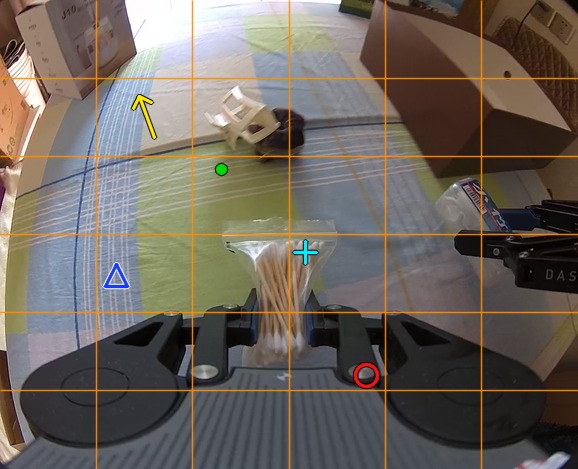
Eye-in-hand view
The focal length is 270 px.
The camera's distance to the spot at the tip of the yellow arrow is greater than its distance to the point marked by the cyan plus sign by 13.9 centimetres.
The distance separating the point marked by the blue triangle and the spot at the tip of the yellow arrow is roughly 24.2 centimetres.
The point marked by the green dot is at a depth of 25.5 centimetres.
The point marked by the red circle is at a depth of 5.9 centimetres.
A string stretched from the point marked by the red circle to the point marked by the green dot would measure 23.4 centimetres.
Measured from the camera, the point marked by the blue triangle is 19.9 centimetres away.
